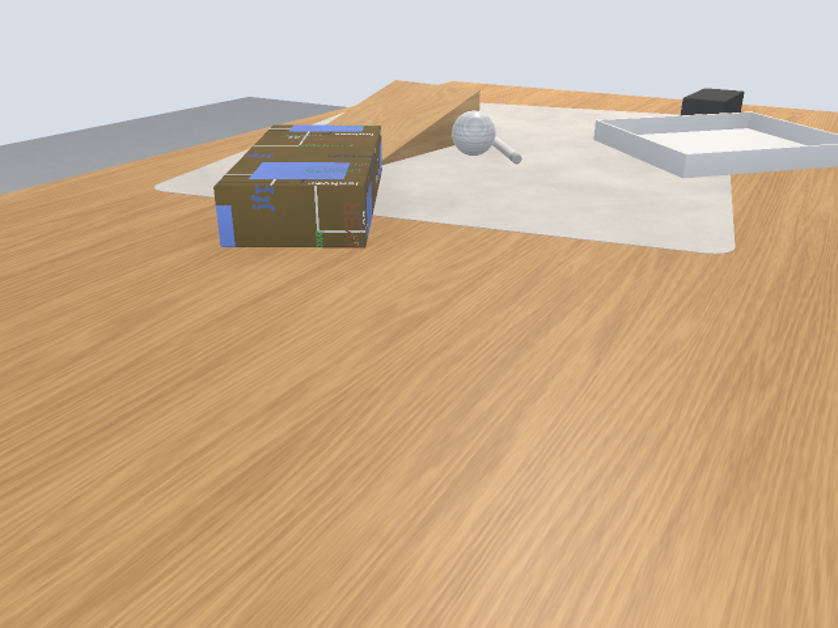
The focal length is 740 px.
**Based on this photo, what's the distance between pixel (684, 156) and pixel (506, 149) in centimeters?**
Roughly 15.4 centimeters.

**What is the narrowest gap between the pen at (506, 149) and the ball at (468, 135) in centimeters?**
Roughly 1.0 centimeters.

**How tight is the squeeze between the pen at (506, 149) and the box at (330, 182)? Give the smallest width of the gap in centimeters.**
Roughly 11.6 centimeters.

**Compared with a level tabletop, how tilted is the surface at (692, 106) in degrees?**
Roughly 89°.

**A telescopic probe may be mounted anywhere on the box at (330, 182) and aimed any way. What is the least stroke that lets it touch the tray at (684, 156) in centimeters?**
Roughly 23.4 centimeters.

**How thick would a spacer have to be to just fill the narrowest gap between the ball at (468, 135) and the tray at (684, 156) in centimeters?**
Roughly 12.0 centimeters.

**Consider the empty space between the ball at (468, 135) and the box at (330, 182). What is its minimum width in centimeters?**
Roughly 8.2 centimeters.

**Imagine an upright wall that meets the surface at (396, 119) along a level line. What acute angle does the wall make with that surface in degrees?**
Roughly 73°.

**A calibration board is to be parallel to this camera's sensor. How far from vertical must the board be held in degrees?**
Roughly 25°.

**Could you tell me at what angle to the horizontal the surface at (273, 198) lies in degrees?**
Roughly 90°.

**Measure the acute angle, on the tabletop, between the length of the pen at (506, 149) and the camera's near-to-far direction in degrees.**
Roughly 9°.

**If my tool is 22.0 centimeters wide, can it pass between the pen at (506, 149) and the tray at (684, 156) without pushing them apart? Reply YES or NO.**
NO.

